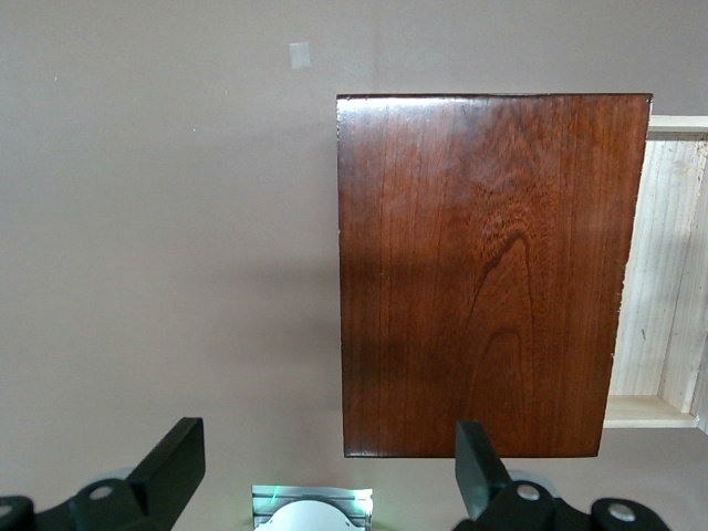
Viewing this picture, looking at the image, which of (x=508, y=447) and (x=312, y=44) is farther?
(x=312, y=44)

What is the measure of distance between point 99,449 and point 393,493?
47.6 centimetres

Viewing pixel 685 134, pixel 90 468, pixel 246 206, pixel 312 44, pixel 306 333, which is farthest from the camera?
pixel 90 468

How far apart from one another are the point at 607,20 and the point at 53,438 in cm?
98.4

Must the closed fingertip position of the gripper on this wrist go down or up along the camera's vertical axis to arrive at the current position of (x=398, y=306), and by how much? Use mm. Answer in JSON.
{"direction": "up", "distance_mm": 29}

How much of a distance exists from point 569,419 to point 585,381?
0.043 m

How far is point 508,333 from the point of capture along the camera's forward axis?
39.6cm

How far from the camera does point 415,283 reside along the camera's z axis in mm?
385

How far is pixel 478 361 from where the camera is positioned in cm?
40.3

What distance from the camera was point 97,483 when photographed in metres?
0.109

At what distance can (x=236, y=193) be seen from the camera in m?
0.575

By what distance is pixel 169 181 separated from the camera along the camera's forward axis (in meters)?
0.573

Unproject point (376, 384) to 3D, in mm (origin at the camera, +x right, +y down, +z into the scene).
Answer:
(18, 109, 410)

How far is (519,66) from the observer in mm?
531

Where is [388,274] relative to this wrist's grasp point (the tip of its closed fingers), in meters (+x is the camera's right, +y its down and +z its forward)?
(0.038, -0.058, 0.220)

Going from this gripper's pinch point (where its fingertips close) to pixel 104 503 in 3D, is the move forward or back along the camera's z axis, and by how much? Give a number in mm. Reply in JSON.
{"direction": "back", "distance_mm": 63}

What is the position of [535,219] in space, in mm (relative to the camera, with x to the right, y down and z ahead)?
(154, -44, 369)

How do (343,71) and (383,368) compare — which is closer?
(383,368)

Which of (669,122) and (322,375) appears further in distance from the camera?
(322,375)

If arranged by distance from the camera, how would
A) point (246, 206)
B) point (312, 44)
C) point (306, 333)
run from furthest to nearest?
point (306, 333), point (246, 206), point (312, 44)

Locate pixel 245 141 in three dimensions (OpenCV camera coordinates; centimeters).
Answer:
(-14.7, -16.9, 55.9)

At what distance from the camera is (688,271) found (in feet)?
1.517

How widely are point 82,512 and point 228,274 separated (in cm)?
52.1

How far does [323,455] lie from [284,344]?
19.5 cm

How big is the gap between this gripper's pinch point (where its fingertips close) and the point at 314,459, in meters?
0.566

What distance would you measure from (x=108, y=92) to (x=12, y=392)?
1.574 feet

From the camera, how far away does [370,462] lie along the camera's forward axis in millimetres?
675
